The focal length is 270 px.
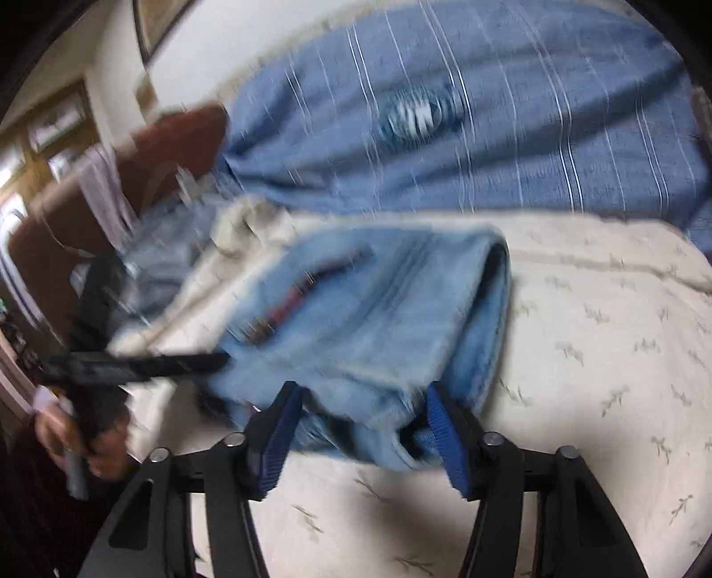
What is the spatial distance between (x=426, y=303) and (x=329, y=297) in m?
0.070

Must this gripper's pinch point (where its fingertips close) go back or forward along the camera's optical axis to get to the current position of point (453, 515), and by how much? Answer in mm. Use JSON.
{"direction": "back", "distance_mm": 20}

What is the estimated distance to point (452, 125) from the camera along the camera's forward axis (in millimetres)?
322

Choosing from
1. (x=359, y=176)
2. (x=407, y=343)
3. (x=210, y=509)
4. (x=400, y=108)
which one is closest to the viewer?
(x=210, y=509)

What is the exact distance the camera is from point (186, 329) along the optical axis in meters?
0.348

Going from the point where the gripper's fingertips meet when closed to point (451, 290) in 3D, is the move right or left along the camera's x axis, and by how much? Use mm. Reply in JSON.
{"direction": "right", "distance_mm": 56}

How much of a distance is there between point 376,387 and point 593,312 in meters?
0.189

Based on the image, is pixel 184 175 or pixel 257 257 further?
pixel 184 175

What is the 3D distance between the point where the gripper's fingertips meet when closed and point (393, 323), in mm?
50

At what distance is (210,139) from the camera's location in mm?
799

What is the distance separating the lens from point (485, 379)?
13.9 centimetres

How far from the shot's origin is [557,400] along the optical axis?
0.132 m

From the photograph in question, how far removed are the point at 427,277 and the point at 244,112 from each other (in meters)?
0.645

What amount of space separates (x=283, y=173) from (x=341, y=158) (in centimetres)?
13.3

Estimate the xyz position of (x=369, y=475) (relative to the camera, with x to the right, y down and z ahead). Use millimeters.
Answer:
(5, 96, 142)

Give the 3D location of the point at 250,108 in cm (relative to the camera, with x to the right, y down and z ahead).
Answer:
(-26.2, -48.5, 47.6)

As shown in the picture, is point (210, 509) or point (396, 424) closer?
point (210, 509)

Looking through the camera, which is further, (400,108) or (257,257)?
(257,257)

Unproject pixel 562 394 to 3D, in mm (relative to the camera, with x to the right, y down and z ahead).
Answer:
(128, 52, 133)

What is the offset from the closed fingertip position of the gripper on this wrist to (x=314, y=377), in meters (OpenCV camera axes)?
(-0.024, -0.004, 0.003)

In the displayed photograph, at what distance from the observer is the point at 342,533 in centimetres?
11.9

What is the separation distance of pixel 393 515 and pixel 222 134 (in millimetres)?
1254

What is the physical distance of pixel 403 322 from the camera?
163 mm

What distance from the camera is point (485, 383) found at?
0.451 feet

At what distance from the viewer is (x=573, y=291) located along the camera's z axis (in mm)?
186

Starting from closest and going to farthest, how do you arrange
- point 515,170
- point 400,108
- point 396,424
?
point 396,424, point 515,170, point 400,108

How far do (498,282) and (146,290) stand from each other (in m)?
0.535
